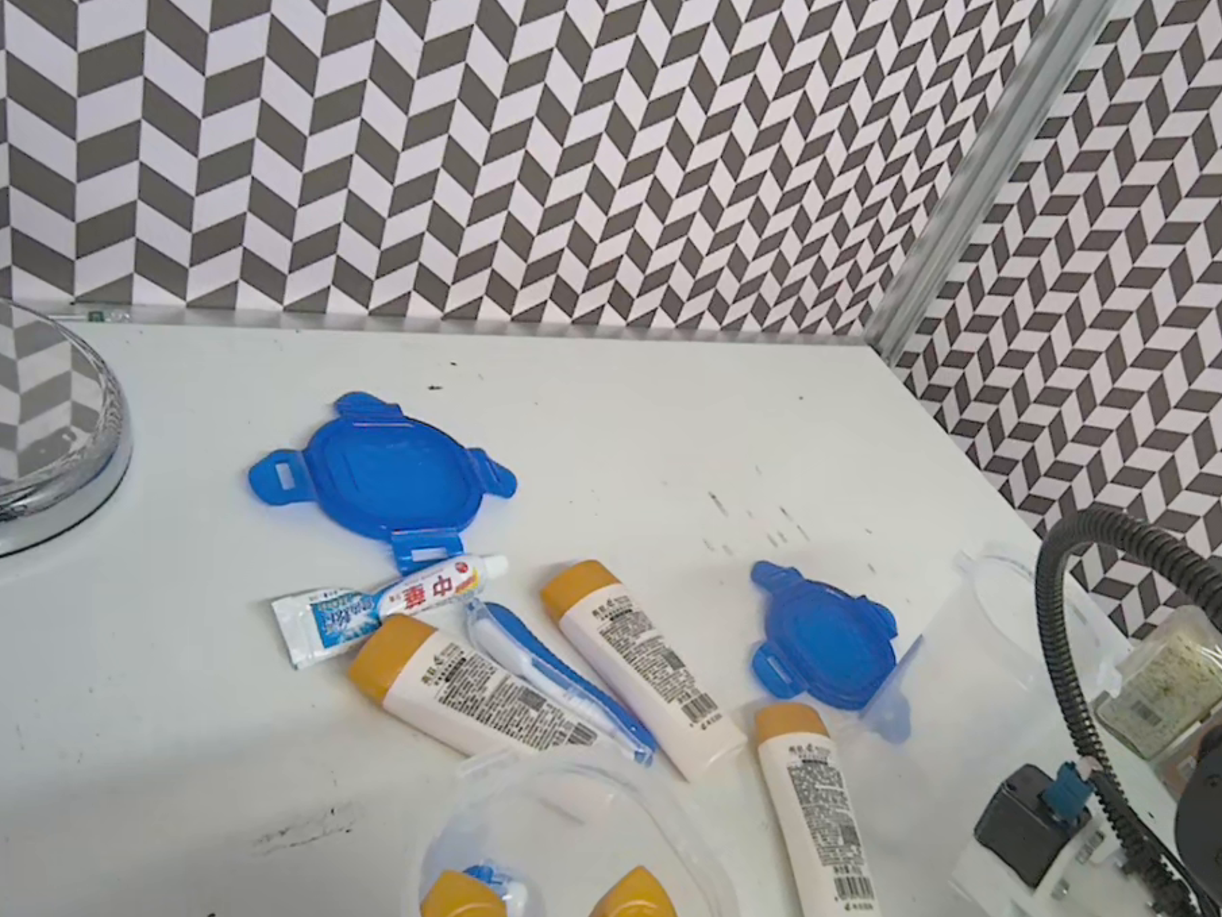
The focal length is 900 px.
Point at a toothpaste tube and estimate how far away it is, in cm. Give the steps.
Location: (324, 620)
Edge pixels: (282, 634), (479, 588)
Span in the image = sqrt((479 - 282)^2 + (634 - 588)^2) = 202 px
Actual span: about 8.8 cm
Distance = focal length * actual span / span in the image = 900 * 8.8 / 202 = 39.2 cm
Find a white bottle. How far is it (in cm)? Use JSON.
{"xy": [810, 800], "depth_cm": 42.9}
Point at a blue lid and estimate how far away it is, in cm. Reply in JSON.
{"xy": [386, 473], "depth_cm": 46.2}
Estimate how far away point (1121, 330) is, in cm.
76.4
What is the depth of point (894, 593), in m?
0.63
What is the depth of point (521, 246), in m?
0.62
